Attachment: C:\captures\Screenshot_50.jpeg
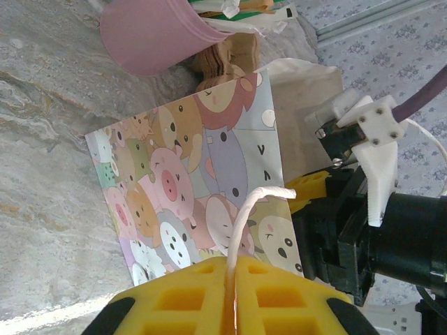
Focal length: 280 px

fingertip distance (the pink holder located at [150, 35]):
29.4 cm
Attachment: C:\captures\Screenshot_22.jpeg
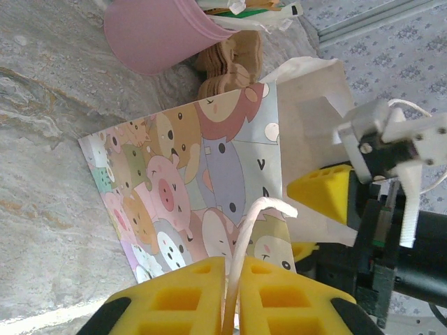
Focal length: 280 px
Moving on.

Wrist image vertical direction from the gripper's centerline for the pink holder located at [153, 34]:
up
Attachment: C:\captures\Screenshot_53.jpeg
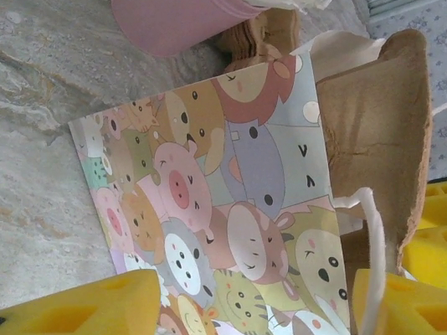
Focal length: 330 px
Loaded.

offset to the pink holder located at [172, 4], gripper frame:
7.8 cm to the left, 7.4 cm up, 26.8 cm forward
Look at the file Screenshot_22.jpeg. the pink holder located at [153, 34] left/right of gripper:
left
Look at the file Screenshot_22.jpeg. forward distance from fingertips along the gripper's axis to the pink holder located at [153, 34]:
27.2 cm
